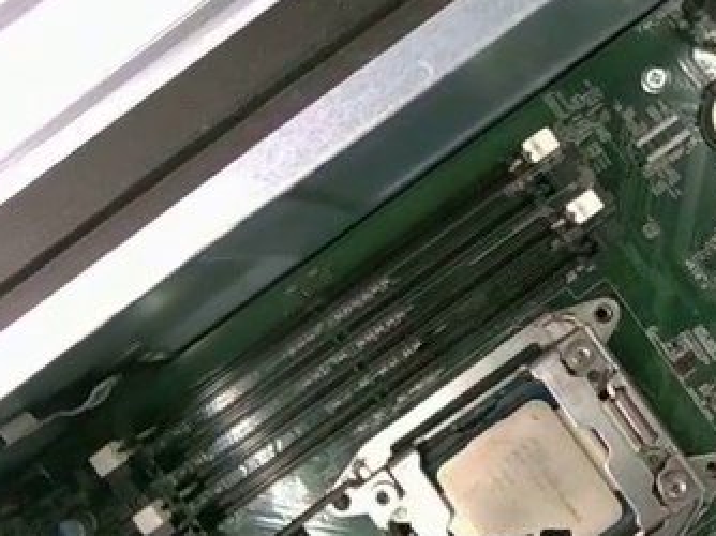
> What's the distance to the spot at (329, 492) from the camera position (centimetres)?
25 cm, roughly.
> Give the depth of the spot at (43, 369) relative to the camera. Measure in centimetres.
Its depth is about 11 cm.
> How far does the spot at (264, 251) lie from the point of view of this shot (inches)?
The camera is 8 in from the spot at (264, 251).
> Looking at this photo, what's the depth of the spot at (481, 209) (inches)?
Close to 10 in.
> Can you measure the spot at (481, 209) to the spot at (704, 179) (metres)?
About 0.07 m, straight-line.
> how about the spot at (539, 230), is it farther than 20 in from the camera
nope
